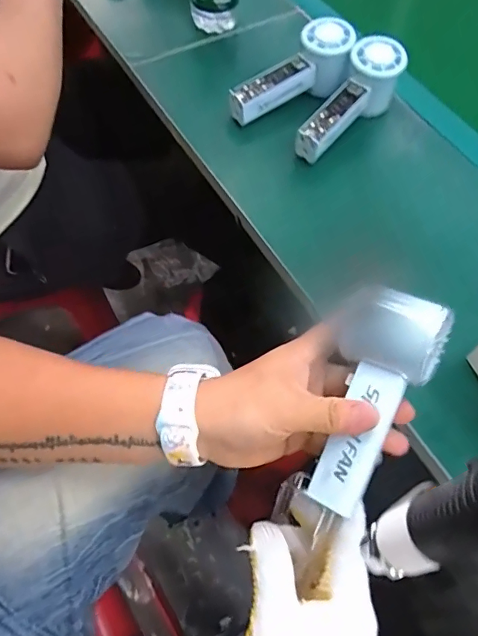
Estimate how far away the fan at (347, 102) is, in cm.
49.7
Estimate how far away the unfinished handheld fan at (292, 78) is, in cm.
52.2
